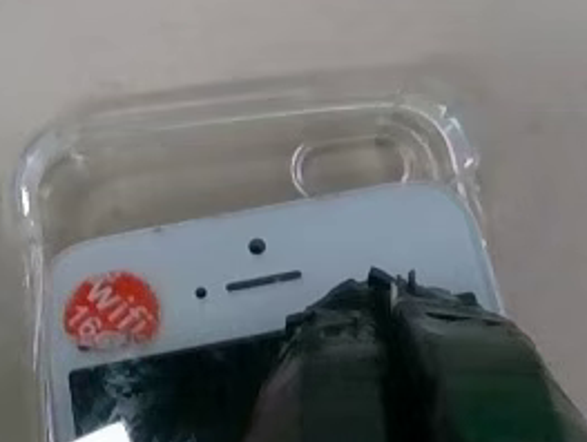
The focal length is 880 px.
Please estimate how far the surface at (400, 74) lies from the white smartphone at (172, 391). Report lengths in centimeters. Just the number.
4.6
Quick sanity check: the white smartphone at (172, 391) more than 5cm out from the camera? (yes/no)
yes
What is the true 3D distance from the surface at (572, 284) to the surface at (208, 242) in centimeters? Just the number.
4.1
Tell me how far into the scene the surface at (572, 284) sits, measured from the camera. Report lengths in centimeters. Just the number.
9.9
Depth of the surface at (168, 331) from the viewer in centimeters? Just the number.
9.2
